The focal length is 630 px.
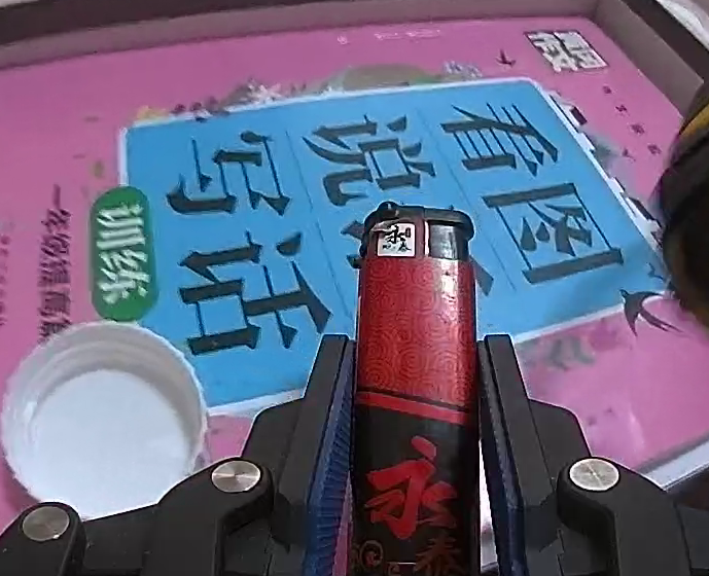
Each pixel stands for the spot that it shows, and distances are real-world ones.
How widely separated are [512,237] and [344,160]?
61 mm

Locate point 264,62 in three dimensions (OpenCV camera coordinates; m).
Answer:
(-0.037, -0.088, 0.238)

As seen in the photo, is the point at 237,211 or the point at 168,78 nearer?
the point at 237,211

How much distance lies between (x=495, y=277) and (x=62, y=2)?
19.4 cm

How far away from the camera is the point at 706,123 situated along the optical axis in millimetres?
109

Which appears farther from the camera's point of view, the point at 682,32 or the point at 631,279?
the point at 682,32

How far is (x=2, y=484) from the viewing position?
0.447 feet

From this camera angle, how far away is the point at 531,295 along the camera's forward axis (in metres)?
0.185

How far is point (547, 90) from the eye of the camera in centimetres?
24.6

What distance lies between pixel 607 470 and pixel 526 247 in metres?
0.123

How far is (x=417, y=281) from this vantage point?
0.392 ft

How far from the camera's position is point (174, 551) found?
7.1 centimetres

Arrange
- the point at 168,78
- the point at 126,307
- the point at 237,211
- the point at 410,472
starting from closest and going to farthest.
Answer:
the point at 410,472
the point at 126,307
the point at 237,211
the point at 168,78

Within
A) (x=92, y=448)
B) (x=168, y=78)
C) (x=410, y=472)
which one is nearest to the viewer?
(x=410, y=472)

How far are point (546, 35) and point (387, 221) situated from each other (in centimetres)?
19.6

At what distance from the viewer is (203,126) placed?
215 mm

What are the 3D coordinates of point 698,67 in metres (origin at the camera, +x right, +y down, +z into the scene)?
(0.149, -0.093, 0.234)

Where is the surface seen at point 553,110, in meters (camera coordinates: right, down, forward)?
(0.079, -0.070, 0.237)

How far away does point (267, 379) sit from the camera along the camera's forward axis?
0.536 feet

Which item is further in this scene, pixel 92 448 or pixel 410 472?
pixel 92 448

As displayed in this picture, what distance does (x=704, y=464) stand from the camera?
126 mm

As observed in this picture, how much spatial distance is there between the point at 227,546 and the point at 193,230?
0.127 metres

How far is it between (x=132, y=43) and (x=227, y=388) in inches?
6.08
